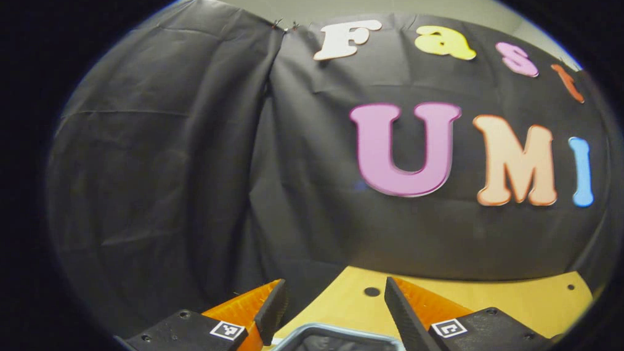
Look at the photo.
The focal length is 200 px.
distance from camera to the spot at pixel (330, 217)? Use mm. 661 mm
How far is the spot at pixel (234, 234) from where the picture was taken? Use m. 0.677 m
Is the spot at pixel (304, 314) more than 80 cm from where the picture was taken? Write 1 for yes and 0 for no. 0
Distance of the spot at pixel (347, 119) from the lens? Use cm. 60.2 cm
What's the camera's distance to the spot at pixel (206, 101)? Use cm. 56.7 cm
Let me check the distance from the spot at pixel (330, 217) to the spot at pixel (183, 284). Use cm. 61.1 cm
